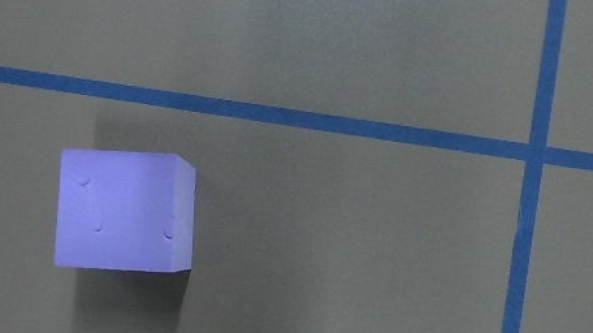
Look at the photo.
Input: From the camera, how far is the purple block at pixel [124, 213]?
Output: 12.0 inches.
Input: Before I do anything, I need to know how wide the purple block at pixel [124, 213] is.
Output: 3.0 inches.
